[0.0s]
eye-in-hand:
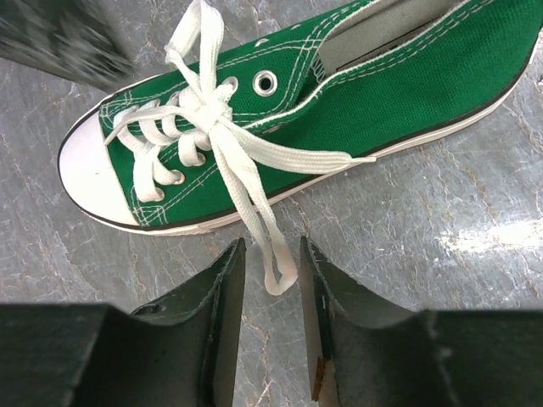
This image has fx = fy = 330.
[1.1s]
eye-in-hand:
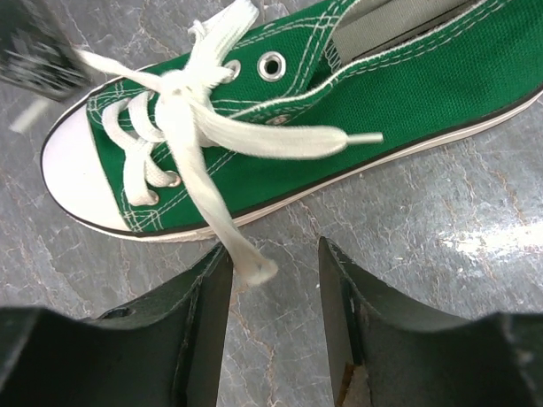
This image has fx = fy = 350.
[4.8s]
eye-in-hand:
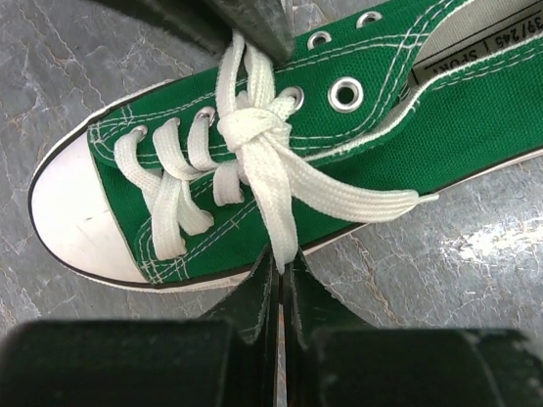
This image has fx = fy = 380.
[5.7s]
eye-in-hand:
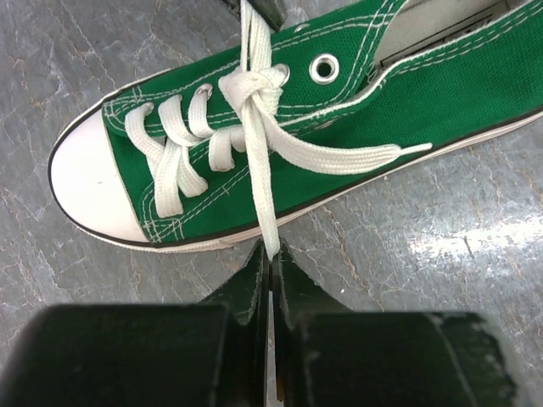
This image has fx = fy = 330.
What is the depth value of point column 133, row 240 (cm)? 17.2 cm
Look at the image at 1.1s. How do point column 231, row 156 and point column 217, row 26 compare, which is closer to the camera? Point column 217, row 26
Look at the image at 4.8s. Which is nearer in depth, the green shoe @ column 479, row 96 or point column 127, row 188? The green shoe @ column 479, row 96
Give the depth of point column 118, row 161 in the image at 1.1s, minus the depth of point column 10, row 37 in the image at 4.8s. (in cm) -4.8 cm
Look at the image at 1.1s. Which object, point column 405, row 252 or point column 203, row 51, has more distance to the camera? Point column 405, row 252
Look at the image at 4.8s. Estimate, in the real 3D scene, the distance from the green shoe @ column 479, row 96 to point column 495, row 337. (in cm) 10.2 cm
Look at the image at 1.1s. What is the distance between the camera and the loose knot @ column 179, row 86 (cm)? 11.0 cm
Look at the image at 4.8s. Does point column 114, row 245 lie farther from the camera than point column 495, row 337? Yes
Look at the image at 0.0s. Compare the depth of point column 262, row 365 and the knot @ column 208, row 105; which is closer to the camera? The knot @ column 208, row 105
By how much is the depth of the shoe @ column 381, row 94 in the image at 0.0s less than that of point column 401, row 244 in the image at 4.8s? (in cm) 3.2 cm
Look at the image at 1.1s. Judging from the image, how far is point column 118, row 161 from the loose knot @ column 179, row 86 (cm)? 7.7 cm
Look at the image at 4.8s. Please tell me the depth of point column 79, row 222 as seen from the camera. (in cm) 16.5 cm
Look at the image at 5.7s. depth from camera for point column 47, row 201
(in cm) 22.6 cm
